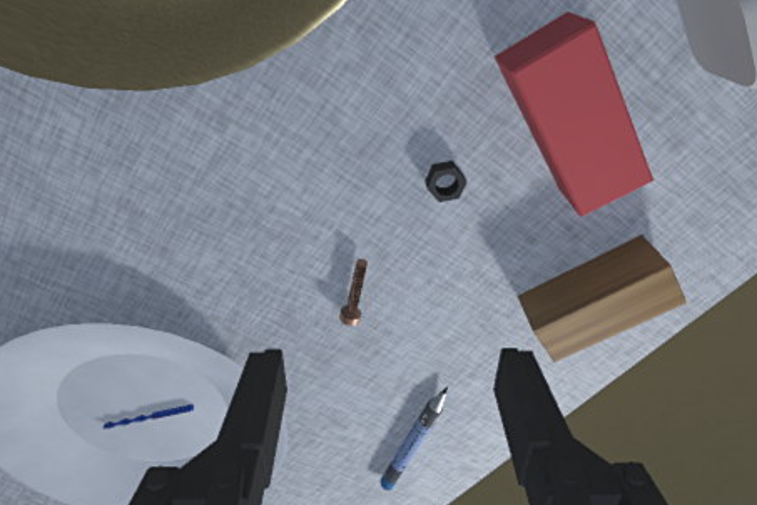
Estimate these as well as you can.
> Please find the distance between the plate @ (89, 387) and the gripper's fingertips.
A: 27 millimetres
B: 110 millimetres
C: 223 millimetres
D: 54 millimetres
C
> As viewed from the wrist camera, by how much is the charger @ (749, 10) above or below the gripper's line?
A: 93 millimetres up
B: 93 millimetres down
A
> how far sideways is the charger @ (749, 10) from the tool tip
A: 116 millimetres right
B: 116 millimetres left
A
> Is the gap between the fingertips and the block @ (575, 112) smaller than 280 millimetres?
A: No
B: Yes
B
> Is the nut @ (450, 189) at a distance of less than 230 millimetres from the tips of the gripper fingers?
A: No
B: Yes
B
